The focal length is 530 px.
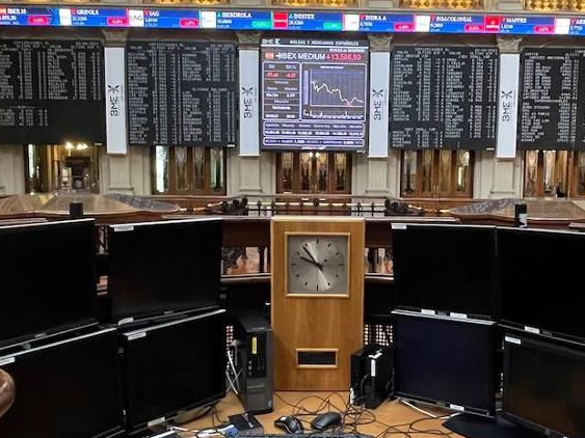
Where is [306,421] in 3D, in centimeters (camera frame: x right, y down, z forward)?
(7, 80, 209)

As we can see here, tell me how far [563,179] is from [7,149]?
1126 cm

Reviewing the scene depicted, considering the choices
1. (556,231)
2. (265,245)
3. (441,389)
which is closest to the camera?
(556,231)

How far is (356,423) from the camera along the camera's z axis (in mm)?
2056

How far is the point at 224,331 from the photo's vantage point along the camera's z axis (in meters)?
2.35

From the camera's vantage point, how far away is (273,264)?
7.30 ft

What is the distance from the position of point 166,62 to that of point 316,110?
118 inches

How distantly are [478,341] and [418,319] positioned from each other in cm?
25

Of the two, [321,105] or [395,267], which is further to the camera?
[321,105]

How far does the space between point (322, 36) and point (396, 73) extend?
5.20 ft

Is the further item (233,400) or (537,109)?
(537,109)

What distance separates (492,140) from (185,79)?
6.07 metres

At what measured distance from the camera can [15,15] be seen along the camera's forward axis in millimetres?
10355

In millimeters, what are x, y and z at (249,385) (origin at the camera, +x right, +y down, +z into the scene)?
(-158, 674, 2173)

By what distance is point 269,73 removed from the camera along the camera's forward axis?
10.1 metres

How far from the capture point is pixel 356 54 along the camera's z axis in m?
9.92

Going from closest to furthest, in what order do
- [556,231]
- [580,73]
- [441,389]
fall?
[556,231] < [441,389] < [580,73]

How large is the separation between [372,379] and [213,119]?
871 centimetres

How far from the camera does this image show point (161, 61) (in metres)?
10.3

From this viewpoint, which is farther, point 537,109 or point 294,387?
point 537,109

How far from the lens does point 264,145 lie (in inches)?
404

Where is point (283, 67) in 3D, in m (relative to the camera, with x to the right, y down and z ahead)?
(-0.12, -2.90, 10.05)

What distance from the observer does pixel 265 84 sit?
33.2 feet
